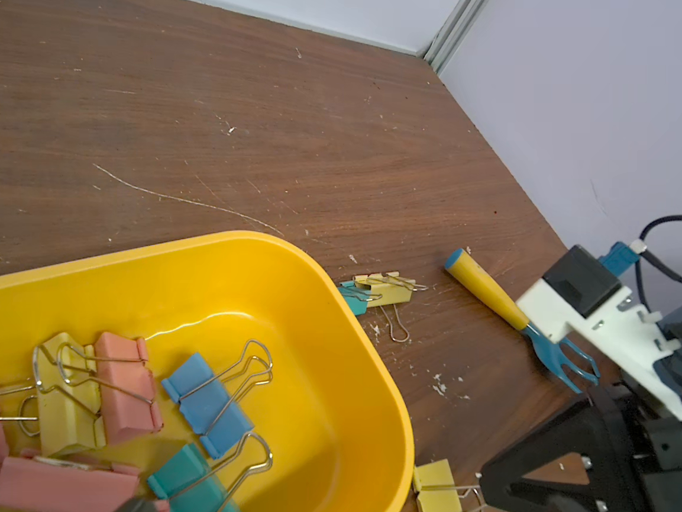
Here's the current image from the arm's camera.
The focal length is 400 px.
Input: Give the depth of the surface at (256, 509) relative to the camera. Report lengths in cm.
Output: approximately 21.3 cm
Input: Would you say the surface at (224, 61) sits under 30 cm away from the camera?
Output: nope
Input: how far is it the surface at (518, 356) to the surface at (256, 509)
Report lengths in cm.
Output: approximately 28.6 cm
Input: Could you estimate how far the surface at (238, 110) is from the camera (cm)?
Output: approximately 40.0 cm
Input: Please estimate how far the surface at (345, 273) lies from the surface at (224, 61). Report lengths in cm.
Output: approximately 25.7 cm
